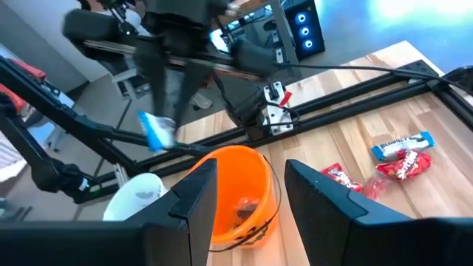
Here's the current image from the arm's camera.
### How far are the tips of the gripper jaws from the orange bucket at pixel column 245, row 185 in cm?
36.6 cm.

